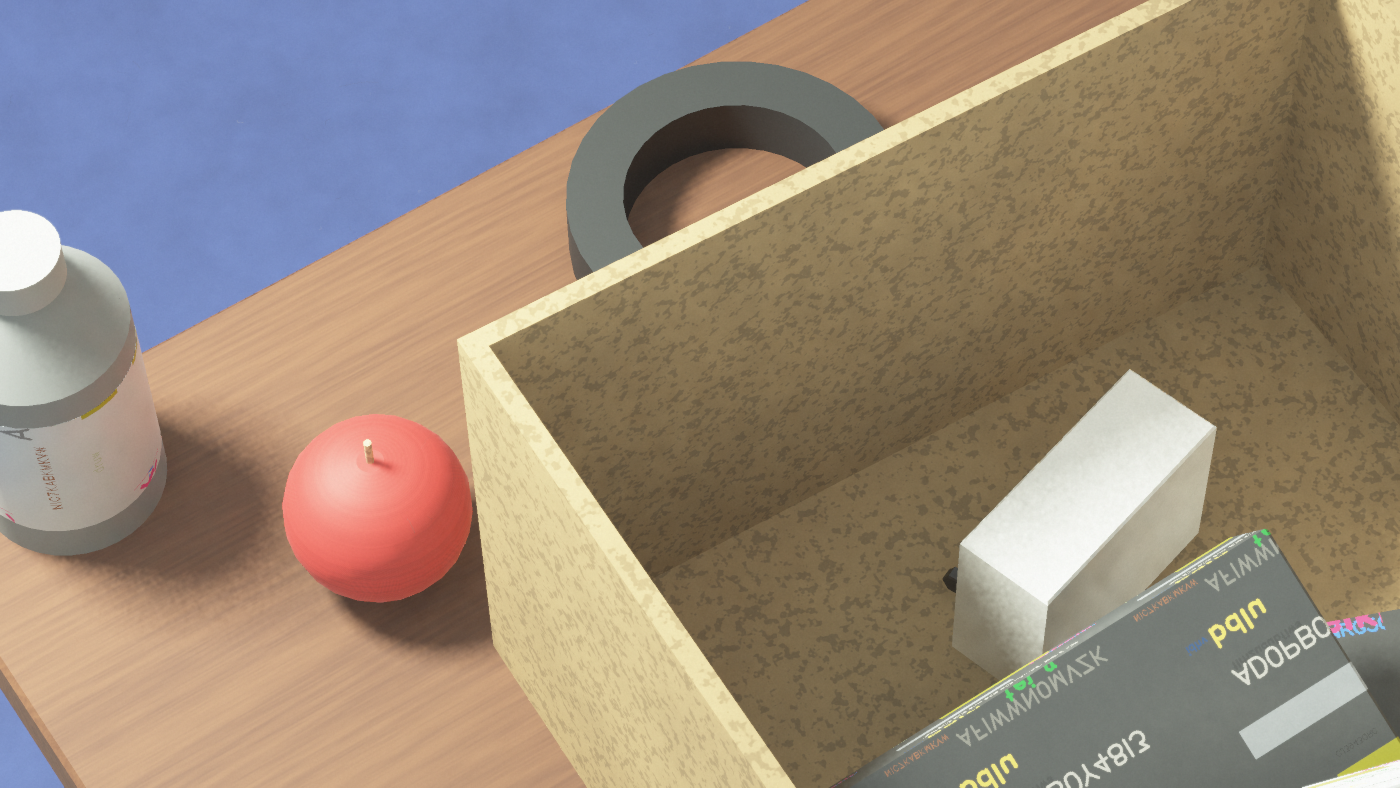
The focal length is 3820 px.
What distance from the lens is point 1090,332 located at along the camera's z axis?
1258mm

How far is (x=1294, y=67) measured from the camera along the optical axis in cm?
120.0

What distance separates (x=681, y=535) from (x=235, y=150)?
1310mm

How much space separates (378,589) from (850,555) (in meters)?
0.153

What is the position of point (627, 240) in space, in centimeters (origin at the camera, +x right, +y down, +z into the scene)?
(-2.4, -5.1, 127.1)

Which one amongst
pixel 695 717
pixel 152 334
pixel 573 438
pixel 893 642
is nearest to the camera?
pixel 695 717

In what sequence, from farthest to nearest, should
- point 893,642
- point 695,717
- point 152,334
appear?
point 152,334, point 893,642, point 695,717

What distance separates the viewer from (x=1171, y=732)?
1068mm

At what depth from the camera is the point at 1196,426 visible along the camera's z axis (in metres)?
1.175

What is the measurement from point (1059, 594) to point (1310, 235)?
176 mm

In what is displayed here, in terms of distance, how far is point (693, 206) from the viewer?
1.308 m

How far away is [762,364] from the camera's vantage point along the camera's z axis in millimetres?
1159

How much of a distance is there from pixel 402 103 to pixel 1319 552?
134.8 centimetres

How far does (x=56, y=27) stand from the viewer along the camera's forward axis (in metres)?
2.531

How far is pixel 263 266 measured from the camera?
241.8cm

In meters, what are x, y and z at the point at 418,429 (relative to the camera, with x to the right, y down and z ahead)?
(-0.089, 0.011, 1.201)

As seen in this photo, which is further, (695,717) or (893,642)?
(893,642)

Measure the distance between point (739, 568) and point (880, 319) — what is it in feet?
0.331

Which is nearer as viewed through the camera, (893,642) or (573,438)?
(573,438)

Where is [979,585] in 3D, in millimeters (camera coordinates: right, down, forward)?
(85, 58, 1163)

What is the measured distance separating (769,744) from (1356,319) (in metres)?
0.241

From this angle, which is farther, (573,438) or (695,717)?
(573,438)

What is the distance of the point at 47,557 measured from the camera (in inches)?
48.54
